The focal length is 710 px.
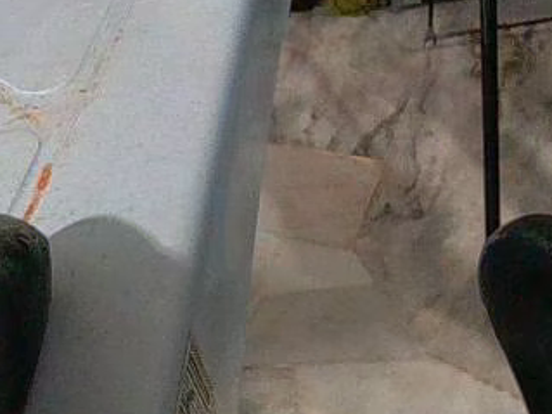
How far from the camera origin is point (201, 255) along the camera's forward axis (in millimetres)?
108

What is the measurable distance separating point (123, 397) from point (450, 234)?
3.165 ft

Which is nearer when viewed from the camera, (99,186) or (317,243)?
(99,186)

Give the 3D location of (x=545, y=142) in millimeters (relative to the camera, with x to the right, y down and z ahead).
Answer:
(422, -101, 1132)

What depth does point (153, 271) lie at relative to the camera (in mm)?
104

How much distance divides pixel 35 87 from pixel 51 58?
12 millimetres

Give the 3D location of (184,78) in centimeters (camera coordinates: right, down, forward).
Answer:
(-1.9, -2.6, 14.4)

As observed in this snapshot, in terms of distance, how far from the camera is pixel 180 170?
0.121m

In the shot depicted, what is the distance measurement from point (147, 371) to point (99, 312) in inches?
0.54

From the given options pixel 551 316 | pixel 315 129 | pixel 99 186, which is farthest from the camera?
pixel 315 129

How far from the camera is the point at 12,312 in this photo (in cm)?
8.2

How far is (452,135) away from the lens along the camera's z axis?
1.159 m

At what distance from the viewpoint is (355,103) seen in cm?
124.4

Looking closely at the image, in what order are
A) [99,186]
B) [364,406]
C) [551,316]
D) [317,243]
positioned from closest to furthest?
[551,316] → [99,186] → [364,406] → [317,243]

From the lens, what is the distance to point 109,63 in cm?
15.3

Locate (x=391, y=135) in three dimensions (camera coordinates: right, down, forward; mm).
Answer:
(189, -118, 1175)

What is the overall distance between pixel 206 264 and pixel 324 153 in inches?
41.88

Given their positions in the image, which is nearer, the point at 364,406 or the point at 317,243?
the point at 364,406

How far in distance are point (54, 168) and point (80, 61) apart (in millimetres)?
39

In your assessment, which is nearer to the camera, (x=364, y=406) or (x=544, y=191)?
(x=364, y=406)

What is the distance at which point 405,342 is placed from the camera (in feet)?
2.965

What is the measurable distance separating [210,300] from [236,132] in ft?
0.131

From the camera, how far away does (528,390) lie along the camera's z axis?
0.094 m
